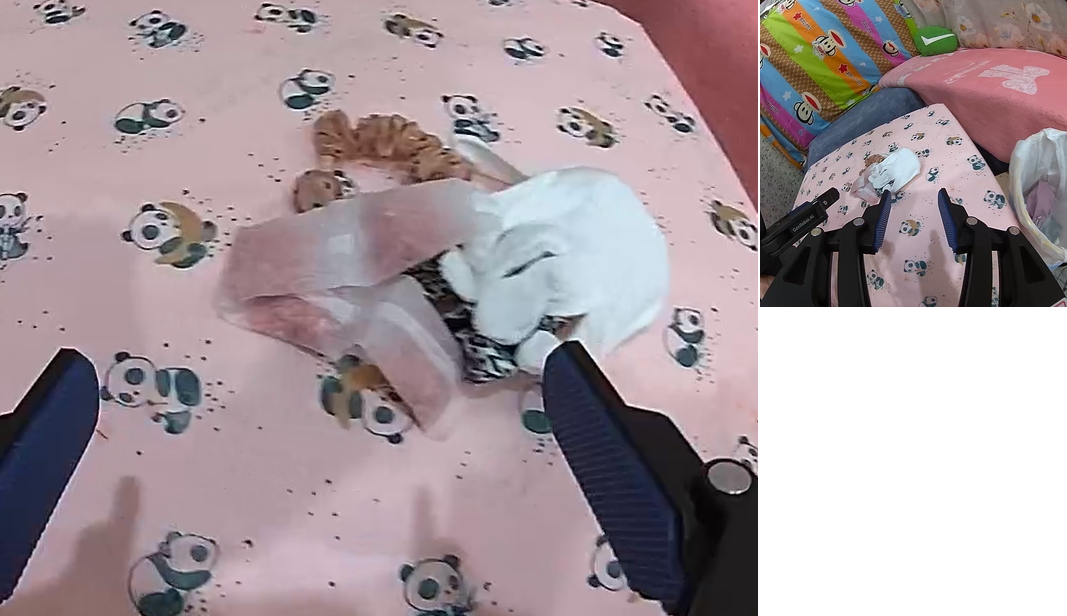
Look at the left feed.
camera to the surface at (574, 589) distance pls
7.7 inches
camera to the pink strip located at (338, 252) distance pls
9.0 inches
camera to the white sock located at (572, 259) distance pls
9.1 inches
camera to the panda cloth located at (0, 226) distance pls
8.7 inches
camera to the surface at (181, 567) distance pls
7.0 inches
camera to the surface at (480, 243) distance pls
8.8 inches
